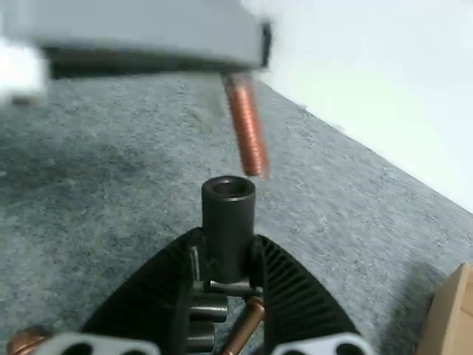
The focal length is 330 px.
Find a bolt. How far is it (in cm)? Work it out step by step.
Location: (244, 322)
Endpoints: (235, 324), (252, 333)
Size in pixels = sqrt((252 - 235)**2 + (333 - 324)**2) = 19 px
True size ~ 1.2 cm
Distance from the camera = focal length * true size / size in pixels = 330 * 1.2 / 19 = 20.8 cm
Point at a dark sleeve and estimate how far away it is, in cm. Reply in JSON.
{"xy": [228, 214], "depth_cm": 11.6}
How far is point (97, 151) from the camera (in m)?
0.30
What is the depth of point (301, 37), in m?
0.47
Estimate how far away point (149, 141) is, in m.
0.34
